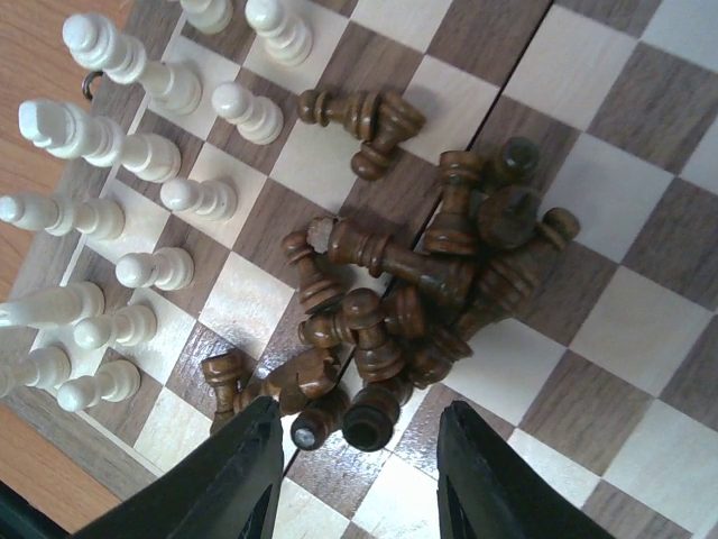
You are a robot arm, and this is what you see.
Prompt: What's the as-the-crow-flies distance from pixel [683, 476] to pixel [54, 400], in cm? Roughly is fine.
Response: Best guess: 24 cm.

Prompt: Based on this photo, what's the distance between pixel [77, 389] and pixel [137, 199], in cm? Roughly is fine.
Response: Around 7 cm, point to point.

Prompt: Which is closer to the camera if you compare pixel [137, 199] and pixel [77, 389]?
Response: Should be pixel [77, 389].

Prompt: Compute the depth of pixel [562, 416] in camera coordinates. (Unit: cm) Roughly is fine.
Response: Its depth is about 14 cm.

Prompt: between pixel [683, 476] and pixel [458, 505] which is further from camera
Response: Pixel [683, 476] is deeper.

